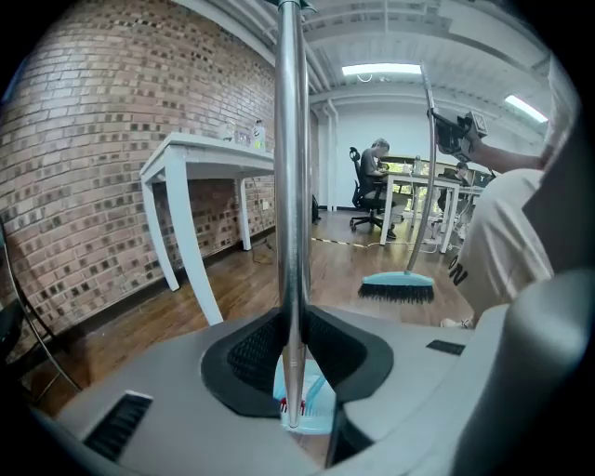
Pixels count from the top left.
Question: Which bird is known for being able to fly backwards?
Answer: The hummingbird

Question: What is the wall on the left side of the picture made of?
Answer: Bricks

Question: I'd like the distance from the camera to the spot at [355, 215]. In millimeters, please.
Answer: ~2796 millimetres

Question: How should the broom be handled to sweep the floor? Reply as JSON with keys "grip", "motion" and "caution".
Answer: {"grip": "Hold the long handle firmly along its shaft", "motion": "Keep the bristles on the floor and sweep with short, gentle strokes", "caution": "Avoid knocking the handle into nearby people or furniture"}

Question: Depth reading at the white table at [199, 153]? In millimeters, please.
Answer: ~362 millimetres

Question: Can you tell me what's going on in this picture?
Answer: A gripper holds a metal pole in a room with a brick wall and wooden floor, while a person on the right holds a broom and someone else sits at a desk in the background.

